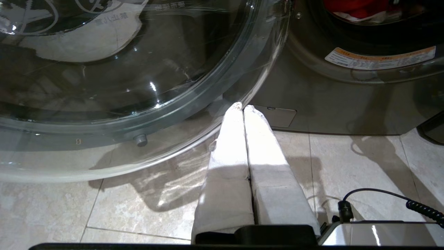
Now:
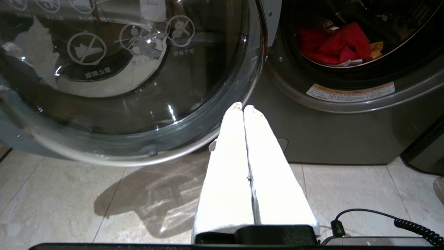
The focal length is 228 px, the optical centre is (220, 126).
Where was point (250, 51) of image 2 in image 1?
[265, 8]
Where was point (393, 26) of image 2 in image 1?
out of view
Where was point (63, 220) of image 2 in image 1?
[57, 192]
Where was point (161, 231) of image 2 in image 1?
[159, 204]
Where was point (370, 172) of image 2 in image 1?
[382, 143]
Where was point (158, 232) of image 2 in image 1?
[156, 206]
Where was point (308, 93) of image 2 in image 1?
[327, 58]
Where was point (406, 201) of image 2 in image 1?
[416, 174]
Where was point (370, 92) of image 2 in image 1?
[402, 59]
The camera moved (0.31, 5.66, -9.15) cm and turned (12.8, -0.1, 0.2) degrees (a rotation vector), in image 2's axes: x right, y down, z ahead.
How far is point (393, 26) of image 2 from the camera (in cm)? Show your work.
Same point in image 1: out of view, so can't triangulate
Estimated depth ~ 66.2 cm
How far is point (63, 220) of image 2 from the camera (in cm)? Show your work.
Same point in image 1: (57, 192)
Lens distortion: small
Corrected for the turn = (57, 192) rotated by (-12.8, 0.1, -0.2) degrees = (42, 253)
Parallax in y = 253 - 220 = 33 px
Pixels from centre = 253 - 126 = 127 px
Depth = (focal length * move down - pixels from centre * move ahead) / parallax = (228 * 5.66 - 127 * (-9.15)) / 33 = (1290.48 - (-1162.05)) / 33 = 2452.53 / 33 = 74.3 cm
